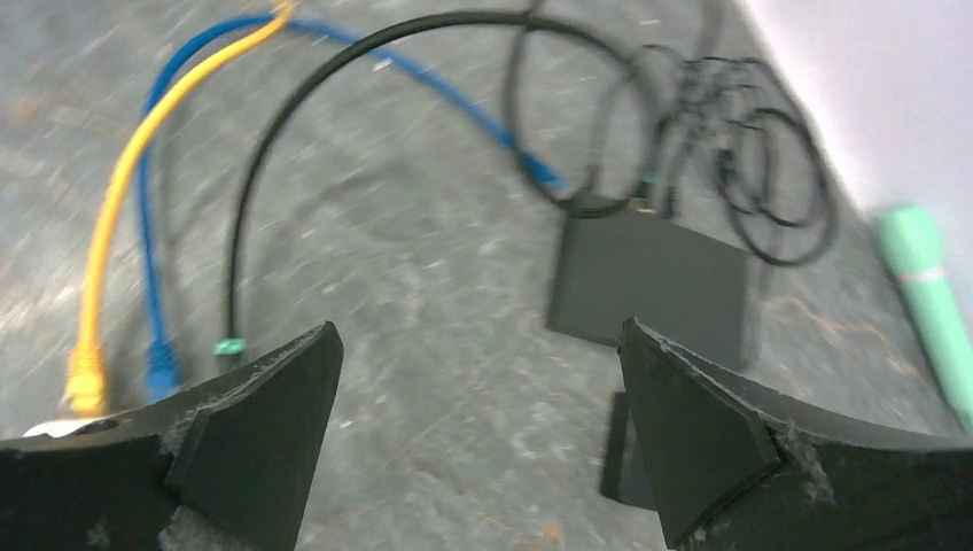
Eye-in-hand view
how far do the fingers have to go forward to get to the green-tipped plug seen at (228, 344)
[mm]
roughly 49 mm
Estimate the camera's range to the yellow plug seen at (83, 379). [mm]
roughly 228 mm
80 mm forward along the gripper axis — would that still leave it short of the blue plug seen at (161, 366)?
nope
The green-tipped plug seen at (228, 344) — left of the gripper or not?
yep
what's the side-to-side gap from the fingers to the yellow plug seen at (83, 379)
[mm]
left: 185 mm
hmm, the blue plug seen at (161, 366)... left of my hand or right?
left
